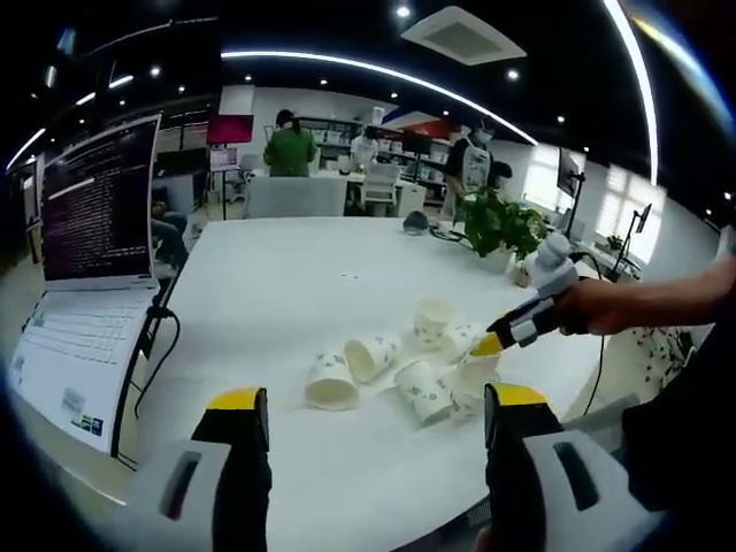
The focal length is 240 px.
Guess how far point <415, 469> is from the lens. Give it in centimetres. 25 centimetres
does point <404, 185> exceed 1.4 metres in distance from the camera Yes
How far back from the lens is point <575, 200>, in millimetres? 1657 millimetres
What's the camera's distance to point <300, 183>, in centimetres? 108 centimetres
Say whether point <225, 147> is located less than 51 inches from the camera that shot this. No
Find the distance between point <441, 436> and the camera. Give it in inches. 12 inches
